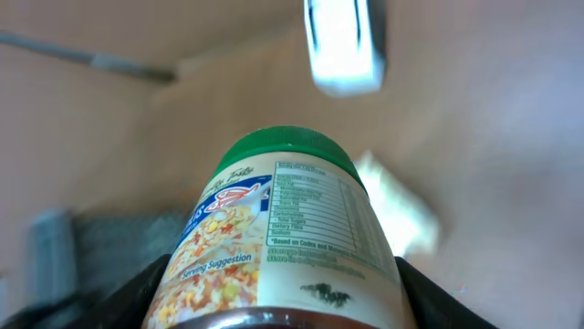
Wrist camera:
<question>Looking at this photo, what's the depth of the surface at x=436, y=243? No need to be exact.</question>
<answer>37 cm from the camera.</answer>
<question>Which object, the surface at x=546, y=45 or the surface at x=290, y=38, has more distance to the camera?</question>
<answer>The surface at x=290, y=38 is more distant.</answer>
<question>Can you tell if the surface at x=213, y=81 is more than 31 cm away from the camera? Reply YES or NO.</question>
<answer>YES</answer>
